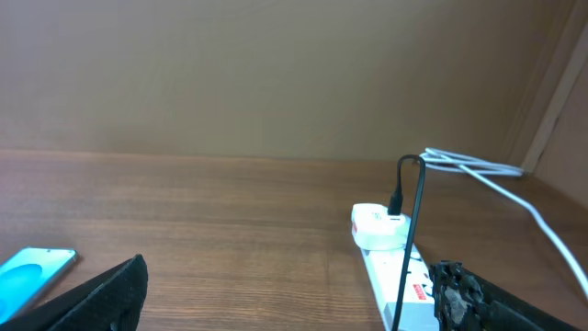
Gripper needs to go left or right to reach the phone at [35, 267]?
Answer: Left.
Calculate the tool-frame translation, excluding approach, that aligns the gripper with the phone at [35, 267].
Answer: 28.0 cm to the left, 16.4 cm down.
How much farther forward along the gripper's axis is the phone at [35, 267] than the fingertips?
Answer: 17.3 cm.
